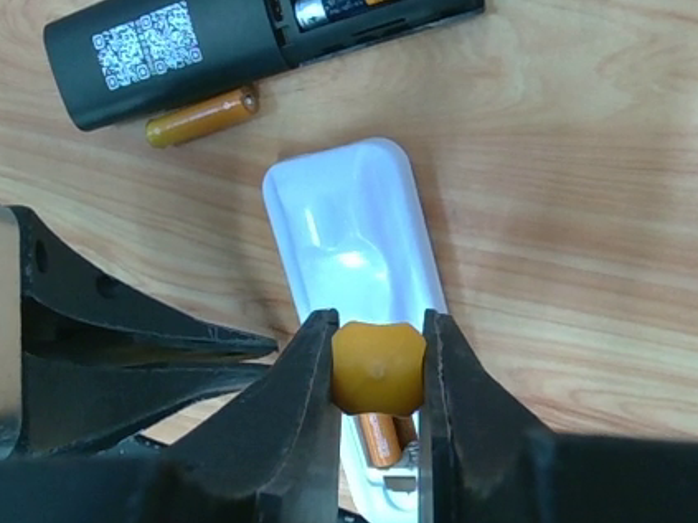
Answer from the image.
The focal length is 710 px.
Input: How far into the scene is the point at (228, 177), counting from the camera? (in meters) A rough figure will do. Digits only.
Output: 0.25
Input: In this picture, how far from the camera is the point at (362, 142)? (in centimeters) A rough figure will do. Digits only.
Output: 21
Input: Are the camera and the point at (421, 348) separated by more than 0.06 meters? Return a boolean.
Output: true
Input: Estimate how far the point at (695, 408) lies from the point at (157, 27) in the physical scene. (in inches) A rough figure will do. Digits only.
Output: 8
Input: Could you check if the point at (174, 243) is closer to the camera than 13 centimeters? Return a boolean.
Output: false
